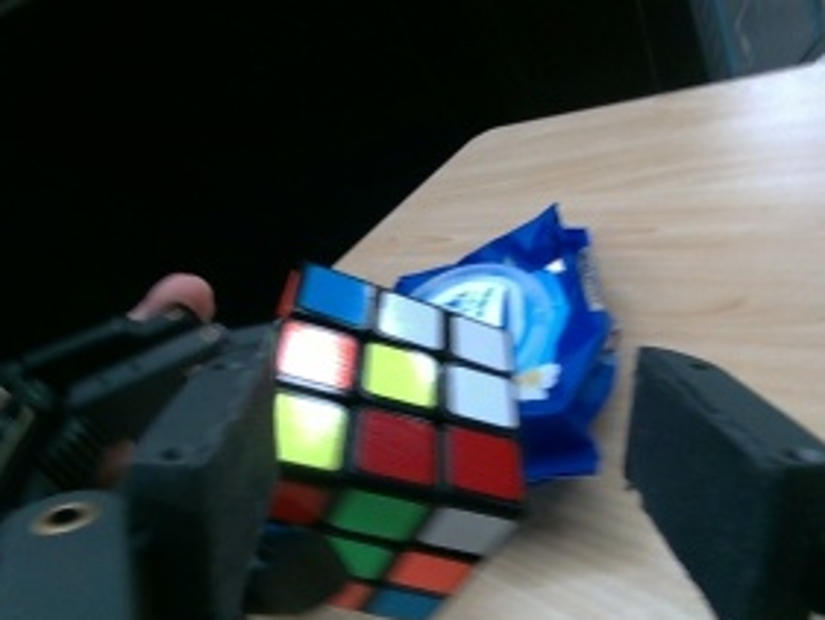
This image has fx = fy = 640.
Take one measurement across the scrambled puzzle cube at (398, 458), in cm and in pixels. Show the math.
Real span: about 7.6 cm
Edge pixels: (394, 618), (404, 294)
Span in pixels = sqrt((404 - 394)^2 + (618 - 294)^2) = 324 px
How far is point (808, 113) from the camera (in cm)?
38.7
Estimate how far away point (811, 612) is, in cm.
7.2
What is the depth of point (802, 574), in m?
0.07
